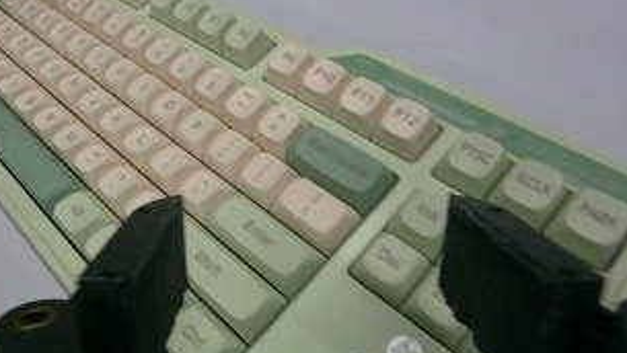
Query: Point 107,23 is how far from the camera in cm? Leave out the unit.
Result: 22.2
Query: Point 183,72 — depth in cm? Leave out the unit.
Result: 19.4
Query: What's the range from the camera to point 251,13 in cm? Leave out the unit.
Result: 27.4
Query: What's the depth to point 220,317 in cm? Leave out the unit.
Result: 13.6
